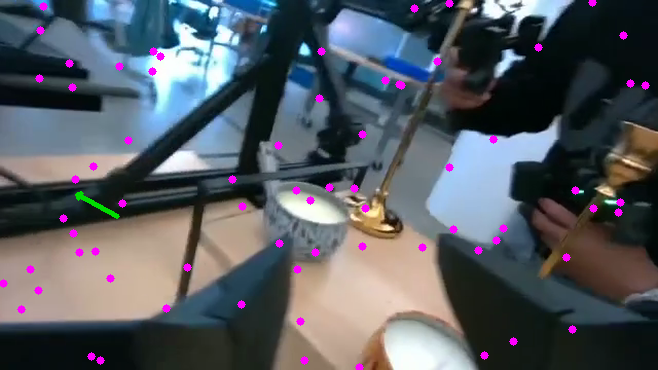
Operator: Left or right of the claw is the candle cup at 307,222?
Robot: left
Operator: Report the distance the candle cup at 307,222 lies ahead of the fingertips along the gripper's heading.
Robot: 10.1 centimetres
